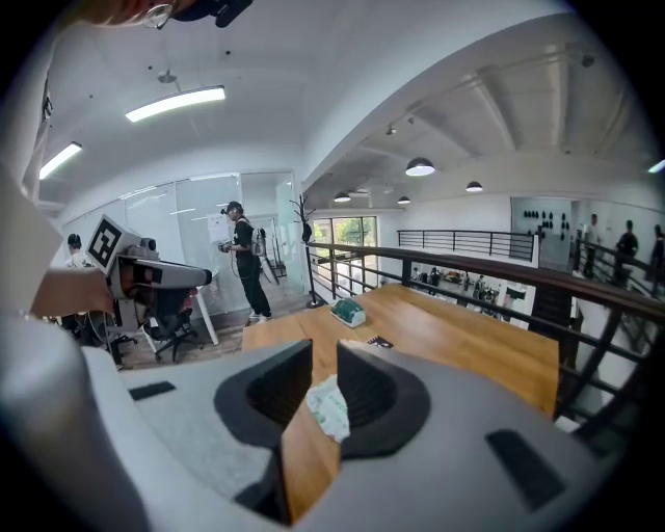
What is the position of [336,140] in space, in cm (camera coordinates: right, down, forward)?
(12.2, -142.4, 152.2)

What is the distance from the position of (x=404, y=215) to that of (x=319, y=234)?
15.008 feet

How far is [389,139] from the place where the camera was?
136.49 inches

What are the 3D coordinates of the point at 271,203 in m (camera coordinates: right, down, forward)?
(-1.010, -1.155, 2.743)

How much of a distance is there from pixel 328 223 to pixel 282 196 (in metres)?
4.35

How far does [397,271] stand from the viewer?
6703 millimetres

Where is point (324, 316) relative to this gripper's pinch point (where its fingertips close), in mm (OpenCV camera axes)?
(2, 210, 663)

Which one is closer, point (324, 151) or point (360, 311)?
point (360, 311)

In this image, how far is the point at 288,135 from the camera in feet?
7.95

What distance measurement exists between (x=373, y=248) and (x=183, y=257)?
2916 mm

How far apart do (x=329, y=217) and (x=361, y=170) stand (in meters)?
2.38

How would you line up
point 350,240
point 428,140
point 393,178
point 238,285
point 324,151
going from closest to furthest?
point 324,151
point 238,285
point 428,140
point 393,178
point 350,240

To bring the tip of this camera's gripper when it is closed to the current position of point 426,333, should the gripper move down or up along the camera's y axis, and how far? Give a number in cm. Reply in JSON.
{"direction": "down", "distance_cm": 21.9}

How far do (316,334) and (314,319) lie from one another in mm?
119

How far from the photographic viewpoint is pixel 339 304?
726mm

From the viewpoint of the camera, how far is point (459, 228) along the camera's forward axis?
17.074ft

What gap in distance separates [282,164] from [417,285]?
2.87 m

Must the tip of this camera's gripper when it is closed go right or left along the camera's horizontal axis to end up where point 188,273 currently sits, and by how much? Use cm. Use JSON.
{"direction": "left", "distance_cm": 17.5}

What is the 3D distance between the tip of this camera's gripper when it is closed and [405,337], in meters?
0.58

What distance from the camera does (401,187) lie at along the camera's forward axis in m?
6.78

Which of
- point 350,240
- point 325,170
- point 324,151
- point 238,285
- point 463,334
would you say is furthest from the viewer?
point 350,240

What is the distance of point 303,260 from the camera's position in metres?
3.01

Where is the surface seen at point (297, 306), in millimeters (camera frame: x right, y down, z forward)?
(-492, 731, 2683)

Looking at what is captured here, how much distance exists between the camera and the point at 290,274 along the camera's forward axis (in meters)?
3.45

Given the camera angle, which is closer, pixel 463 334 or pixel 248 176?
pixel 463 334

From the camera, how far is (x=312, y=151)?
2160mm
